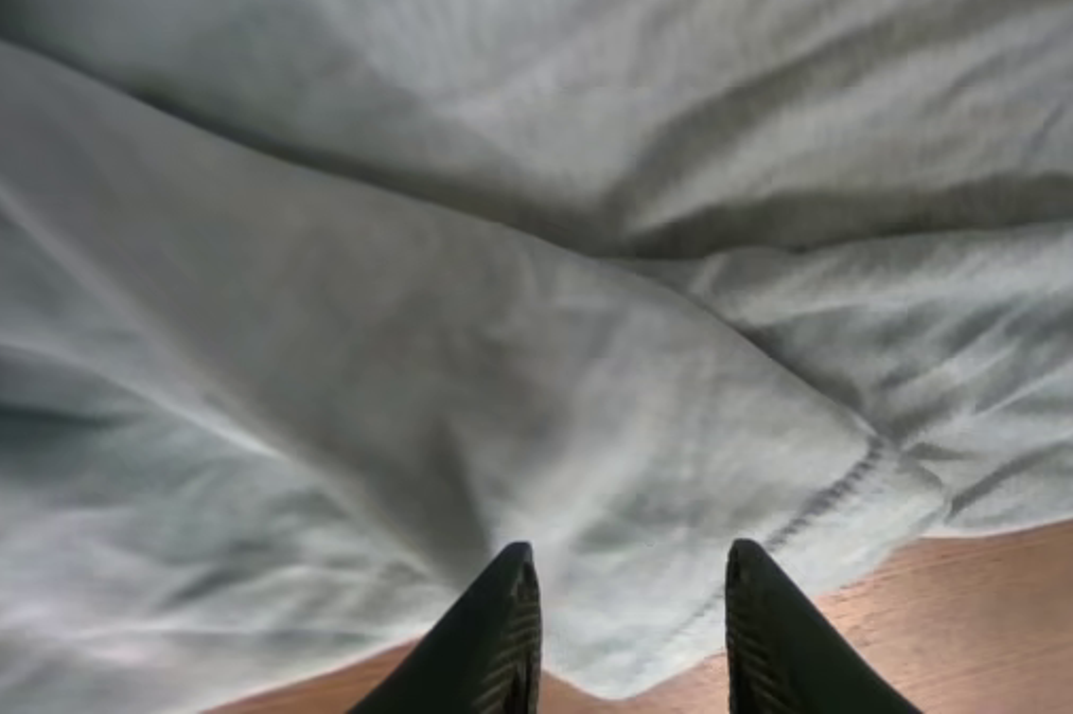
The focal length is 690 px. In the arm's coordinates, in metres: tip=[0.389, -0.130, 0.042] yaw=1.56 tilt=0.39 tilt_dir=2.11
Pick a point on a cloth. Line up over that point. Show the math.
Cloth: at (898, 346)
Spot straight below the gripper: (576, 480)
Error right in the picture ≈ 0.083 m
Error up in the picture ≈ 0.013 m
Picture right, in the arm's axes = (cos(yaw), sin(yaw)) = (cos(1.56), sin(1.56)) = (0.011, 1.000)
Picture up, in the arm's axes = (-sin(yaw), cos(yaw)) = (-1.000, 0.011)
Move = error right · picture right + error up · picture up = 0.083 · (0.011, 1.000) + 0.013 · (-1.000, 0.011) = (-0.012, 0.083) m
Goal = tip + move = (0.389, -0.130) + (-0.012, 0.083) = (0.377, -0.047) m
Length of the move = √((-0.012)² + 0.083²) = 0.084 m
Lined up already (within 0.02 m)? 0.084 ≥ 0.02, so no
